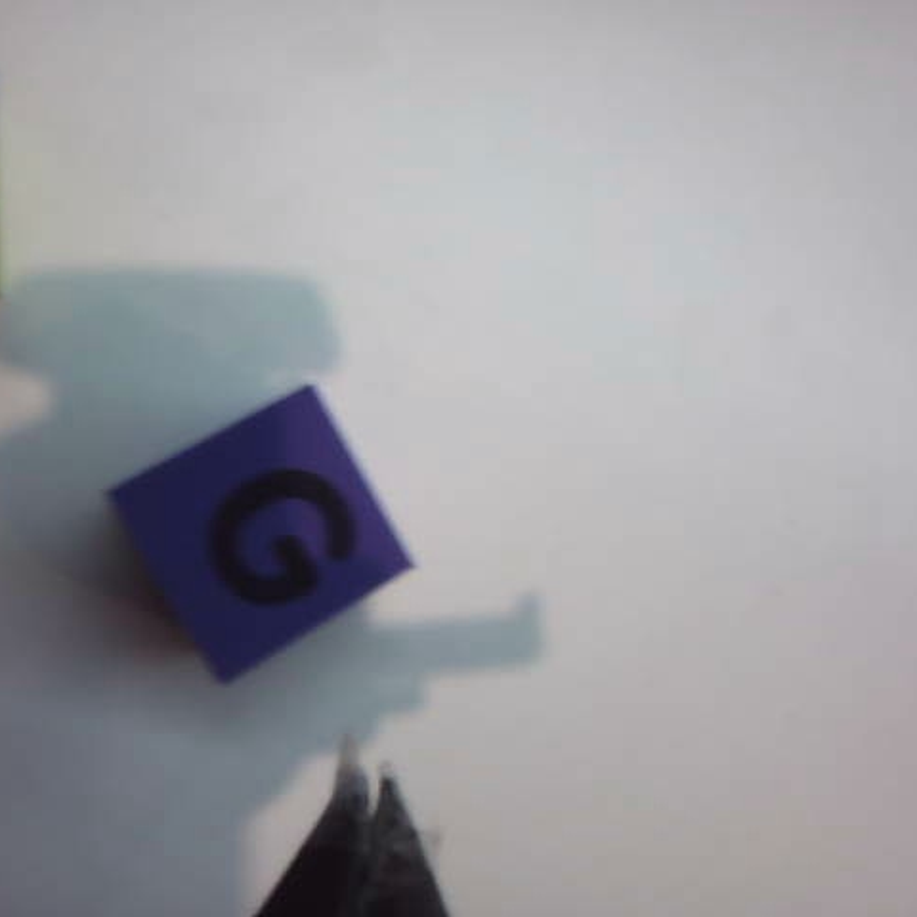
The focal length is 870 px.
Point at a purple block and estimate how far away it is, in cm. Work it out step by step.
Pixel: (258, 526)
Edge pixels: (160, 590), (362, 476)
Apparent span = √((362 - 160)² + (590 - 476)²) = 232 px
True span ≈ 5.0 cm
Depth = focal length × true span / apparent span = 870 × 5.0 / 232 = 18.8 cm
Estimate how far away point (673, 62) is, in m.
0.282
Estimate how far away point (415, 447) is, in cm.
25.7
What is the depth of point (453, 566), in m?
0.260
